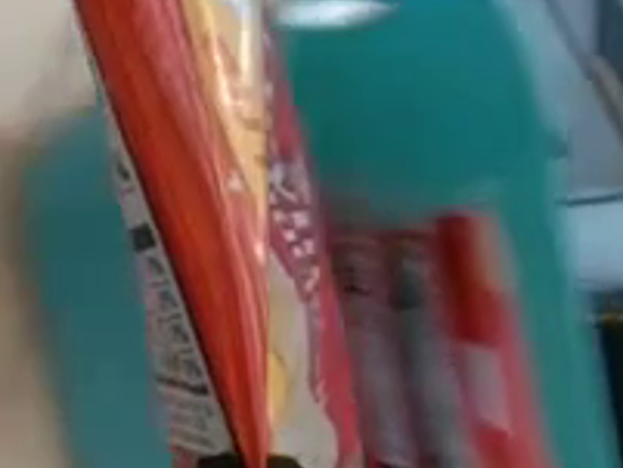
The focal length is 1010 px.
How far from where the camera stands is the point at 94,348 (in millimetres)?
307

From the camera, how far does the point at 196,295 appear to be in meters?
0.10

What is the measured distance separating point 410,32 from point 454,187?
67mm

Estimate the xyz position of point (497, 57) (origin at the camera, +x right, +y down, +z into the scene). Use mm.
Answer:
(67, -65, 396)

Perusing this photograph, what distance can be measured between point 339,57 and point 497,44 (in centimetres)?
5.8

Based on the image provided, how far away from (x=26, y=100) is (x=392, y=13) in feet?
0.43

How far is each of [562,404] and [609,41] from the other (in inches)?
141.53

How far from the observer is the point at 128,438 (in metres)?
0.30

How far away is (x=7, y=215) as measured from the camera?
1.071 feet

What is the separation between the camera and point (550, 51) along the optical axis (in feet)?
10.86

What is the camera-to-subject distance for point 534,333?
415mm

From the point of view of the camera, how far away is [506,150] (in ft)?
1.34

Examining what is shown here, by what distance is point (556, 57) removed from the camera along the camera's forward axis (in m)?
3.35

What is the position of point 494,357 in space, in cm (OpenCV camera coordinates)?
(6.4, 4.5, 37.3)

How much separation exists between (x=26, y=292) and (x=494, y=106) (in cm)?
19.3

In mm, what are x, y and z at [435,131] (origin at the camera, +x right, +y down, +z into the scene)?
(47, -40, 417)

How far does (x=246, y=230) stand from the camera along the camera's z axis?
10.8 cm
